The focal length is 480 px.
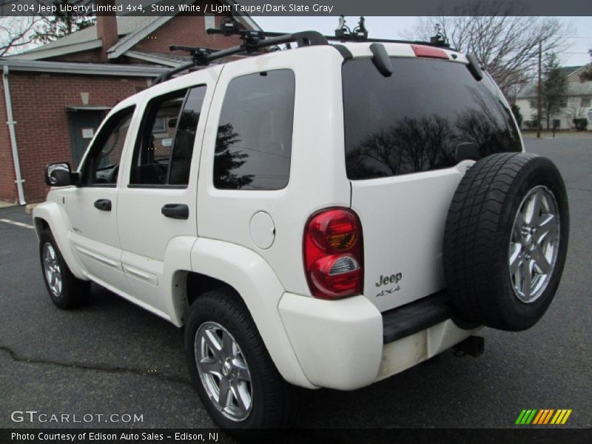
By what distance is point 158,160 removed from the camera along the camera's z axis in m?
3.17

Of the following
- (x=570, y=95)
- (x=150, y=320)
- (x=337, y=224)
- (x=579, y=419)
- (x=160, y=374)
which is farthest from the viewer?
(x=570, y=95)

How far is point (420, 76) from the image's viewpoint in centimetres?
242

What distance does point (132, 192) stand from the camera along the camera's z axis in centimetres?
311

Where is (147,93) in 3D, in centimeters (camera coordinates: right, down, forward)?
(-100, -86, 323)

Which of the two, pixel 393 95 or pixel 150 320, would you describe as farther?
pixel 150 320

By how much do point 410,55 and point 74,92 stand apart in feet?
39.1

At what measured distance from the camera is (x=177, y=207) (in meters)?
2.67

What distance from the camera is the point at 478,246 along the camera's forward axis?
2.13 m

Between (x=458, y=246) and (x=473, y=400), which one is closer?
(x=458, y=246)

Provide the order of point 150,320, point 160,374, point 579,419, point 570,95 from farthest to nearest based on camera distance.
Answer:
point 570,95 → point 150,320 → point 160,374 → point 579,419

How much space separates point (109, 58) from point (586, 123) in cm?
5651

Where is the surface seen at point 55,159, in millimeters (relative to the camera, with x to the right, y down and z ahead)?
(-6115, -1588, 12242)

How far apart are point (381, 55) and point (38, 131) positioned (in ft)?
38.7

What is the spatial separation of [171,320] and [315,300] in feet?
4.27

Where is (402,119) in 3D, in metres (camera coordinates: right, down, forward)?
(0.51, -0.49, 2.29)

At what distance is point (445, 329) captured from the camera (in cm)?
232

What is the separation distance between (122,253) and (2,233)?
669cm

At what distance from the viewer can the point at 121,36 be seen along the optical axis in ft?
56.5

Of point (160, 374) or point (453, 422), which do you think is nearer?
point (453, 422)

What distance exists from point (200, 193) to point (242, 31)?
944mm

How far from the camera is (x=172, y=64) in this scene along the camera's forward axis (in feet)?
49.0

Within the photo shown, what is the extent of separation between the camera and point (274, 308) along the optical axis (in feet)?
6.93
